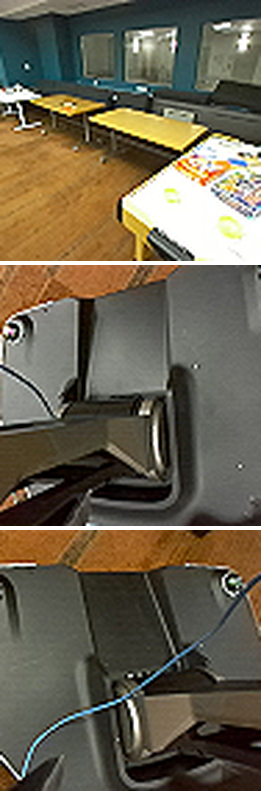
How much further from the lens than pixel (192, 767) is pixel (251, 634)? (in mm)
173
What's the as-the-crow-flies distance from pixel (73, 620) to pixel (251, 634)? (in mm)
429
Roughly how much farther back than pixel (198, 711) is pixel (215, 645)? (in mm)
275
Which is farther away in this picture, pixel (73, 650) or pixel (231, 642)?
pixel (231, 642)
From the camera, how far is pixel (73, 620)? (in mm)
444
